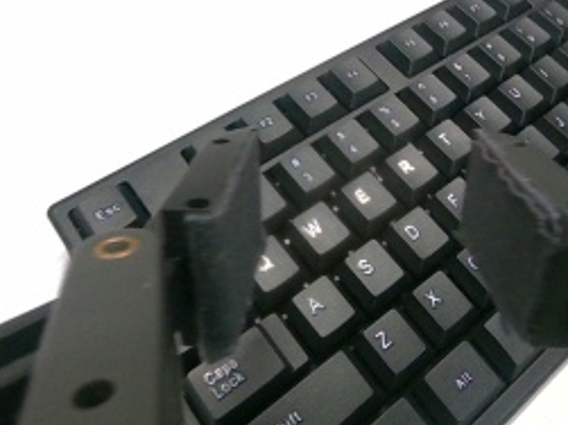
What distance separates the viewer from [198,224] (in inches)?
3.18

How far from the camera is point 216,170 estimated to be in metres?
0.095

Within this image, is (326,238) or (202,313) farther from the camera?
(326,238)

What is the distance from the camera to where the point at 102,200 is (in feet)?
0.490

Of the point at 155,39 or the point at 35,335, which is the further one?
the point at 155,39

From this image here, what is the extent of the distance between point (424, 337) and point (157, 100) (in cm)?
13.1

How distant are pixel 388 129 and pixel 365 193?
27mm

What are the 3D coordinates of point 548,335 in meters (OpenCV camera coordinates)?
(0.045, 0.021, 0.080)

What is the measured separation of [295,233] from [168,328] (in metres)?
0.080

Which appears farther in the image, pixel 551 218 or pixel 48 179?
pixel 48 179

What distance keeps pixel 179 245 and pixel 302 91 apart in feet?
0.332

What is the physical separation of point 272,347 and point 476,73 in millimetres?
124

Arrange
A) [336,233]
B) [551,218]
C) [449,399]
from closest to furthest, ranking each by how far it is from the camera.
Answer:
[551,218] < [449,399] < [336,233]

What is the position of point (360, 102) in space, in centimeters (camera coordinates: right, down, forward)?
(2.8, -3.9, 17.3)

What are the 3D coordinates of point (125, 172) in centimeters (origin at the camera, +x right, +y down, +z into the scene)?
(-4.9, -1.2, 15.7)

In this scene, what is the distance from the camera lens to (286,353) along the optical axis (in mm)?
131

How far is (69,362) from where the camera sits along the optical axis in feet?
0.197

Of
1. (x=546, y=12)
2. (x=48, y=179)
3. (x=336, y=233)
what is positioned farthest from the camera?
(x=546, y=12)

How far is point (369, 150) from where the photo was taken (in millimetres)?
159

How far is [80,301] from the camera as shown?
0.070m

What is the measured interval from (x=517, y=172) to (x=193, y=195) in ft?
0.196

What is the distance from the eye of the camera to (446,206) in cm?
15.0

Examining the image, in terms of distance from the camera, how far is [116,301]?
70 millimetres
